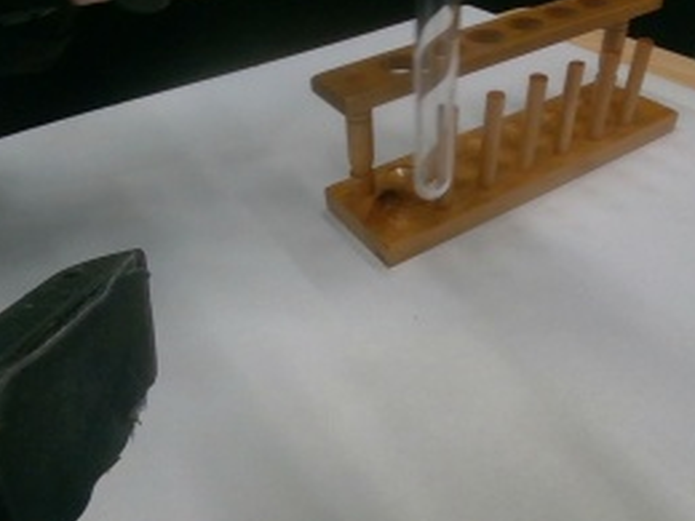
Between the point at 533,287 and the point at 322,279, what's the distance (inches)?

4.2 in

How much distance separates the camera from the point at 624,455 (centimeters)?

21.6 cm

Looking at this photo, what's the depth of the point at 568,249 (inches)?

12.0 in

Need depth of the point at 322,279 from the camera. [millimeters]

303 mm

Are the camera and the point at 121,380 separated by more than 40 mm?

yes

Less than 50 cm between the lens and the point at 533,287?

yes

